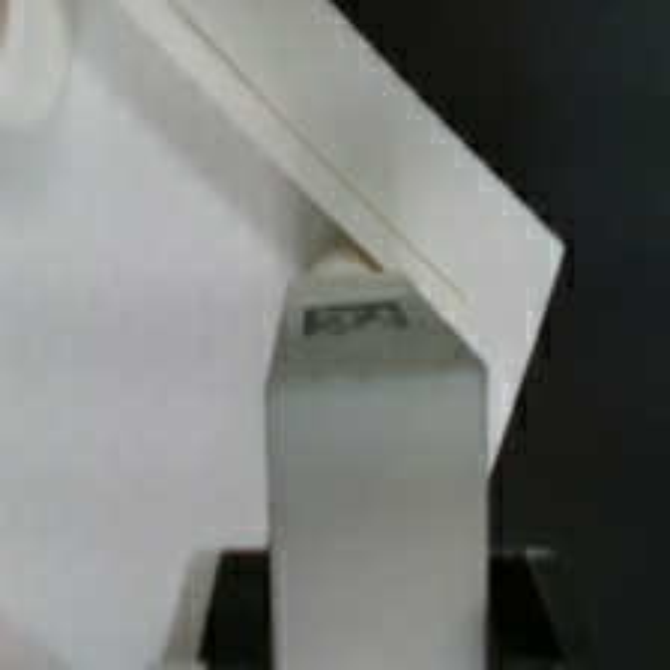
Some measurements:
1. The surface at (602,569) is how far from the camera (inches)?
6.7 inches
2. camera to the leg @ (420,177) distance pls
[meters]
0.126 meters
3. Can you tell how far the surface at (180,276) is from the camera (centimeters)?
15.3 centimeters
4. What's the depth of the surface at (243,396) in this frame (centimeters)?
15.7 centimeters
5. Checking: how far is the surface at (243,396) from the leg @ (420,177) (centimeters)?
7.1 centimeters
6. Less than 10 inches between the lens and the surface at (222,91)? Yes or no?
yes
